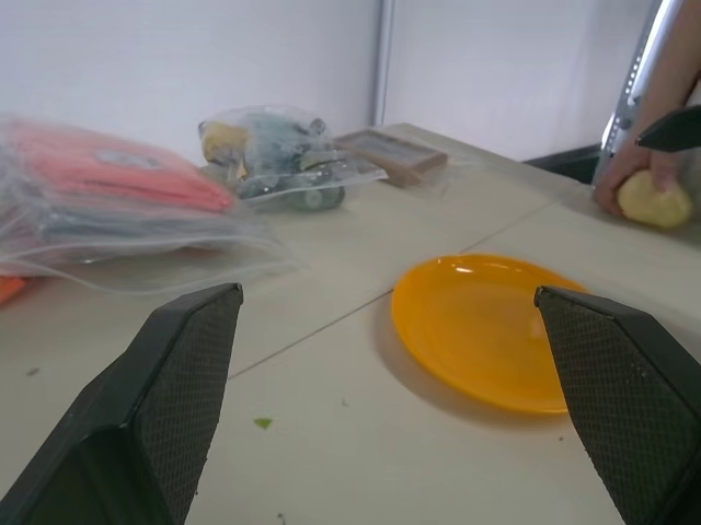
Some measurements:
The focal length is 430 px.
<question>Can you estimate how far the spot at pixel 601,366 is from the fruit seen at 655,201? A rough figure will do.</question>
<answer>23 inches</answer>
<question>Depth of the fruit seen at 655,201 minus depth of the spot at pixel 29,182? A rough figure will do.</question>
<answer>7 inches</answer>
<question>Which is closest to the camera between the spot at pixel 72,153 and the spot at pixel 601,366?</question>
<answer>The spot at pixel 601,366</answer>
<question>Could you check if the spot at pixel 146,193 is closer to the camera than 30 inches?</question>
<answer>Yes</answer>
